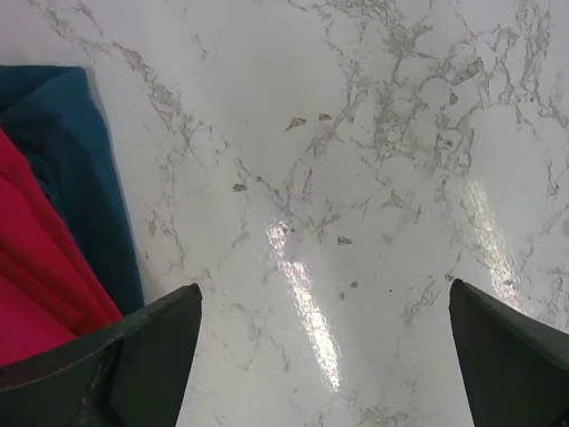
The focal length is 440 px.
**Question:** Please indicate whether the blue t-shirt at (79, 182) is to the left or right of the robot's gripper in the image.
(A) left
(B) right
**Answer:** A

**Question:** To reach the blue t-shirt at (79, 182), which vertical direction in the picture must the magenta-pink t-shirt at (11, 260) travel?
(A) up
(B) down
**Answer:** A

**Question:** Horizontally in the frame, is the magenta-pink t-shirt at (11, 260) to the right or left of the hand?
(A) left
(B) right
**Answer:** A

